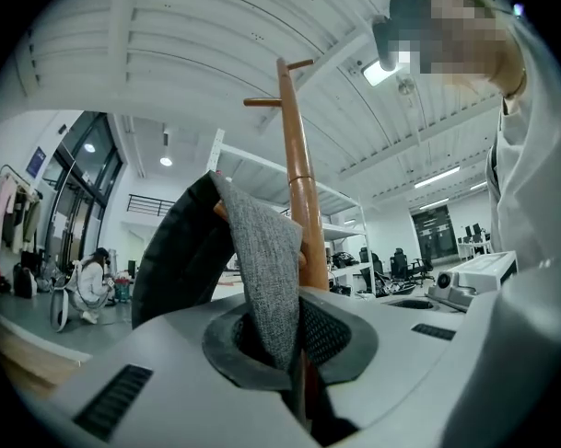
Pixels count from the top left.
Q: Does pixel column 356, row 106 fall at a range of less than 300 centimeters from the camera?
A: Yes
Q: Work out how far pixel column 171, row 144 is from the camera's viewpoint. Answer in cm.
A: ~350.2 centimeters
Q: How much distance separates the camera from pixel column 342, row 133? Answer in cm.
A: ~182.3 centimeters
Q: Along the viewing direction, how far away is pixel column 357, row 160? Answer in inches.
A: ~95.4 inches
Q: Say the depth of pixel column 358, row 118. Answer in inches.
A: ~59.5 inches
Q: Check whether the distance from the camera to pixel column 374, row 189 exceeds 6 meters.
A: No
